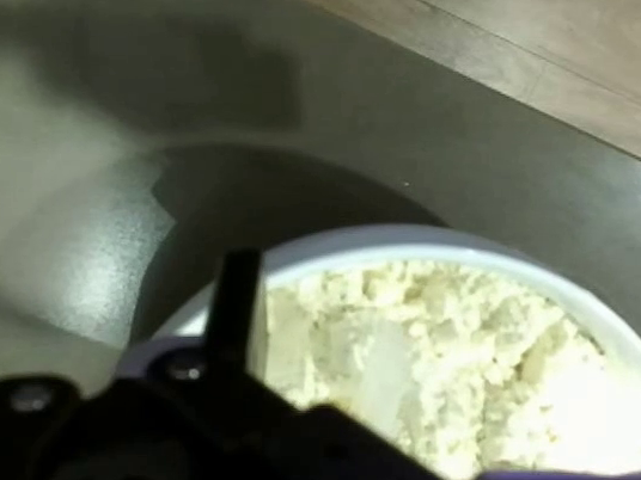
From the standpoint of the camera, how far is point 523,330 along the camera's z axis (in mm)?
222

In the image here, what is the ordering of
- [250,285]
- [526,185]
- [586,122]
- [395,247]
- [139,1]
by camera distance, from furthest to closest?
[586,122] > [526,185] > [139,1] > [395,247] > [250,285]

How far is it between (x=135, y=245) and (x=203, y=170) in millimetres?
32

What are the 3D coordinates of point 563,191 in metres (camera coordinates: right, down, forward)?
(0.079, -0.016, 0.282)

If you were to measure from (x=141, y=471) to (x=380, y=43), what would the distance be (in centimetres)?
17.8

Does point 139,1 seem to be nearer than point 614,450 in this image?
No

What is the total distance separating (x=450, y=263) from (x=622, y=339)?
0.158 feet

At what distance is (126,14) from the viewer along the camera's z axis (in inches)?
9.98

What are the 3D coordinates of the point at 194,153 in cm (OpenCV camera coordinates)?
(-3.8, -2.7, 26.7)

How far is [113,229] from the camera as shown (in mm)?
270

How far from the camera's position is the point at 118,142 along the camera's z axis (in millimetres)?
263

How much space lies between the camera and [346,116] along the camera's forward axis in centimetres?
26.8

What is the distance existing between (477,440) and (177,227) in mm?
111

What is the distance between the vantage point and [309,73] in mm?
264

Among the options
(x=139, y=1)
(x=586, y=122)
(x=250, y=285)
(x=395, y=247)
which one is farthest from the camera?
(x=586, y=122)

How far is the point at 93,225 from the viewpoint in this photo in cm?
26.9

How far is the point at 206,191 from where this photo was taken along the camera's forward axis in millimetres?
270

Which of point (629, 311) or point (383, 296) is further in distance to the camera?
point (629, 311)

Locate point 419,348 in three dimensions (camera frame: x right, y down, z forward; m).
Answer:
(0.025, 0.027, 0.218)

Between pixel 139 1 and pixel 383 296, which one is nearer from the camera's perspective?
pixel 383 296

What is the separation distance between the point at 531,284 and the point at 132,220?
0.123m

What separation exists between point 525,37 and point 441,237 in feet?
3.450

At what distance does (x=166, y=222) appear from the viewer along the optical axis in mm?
271
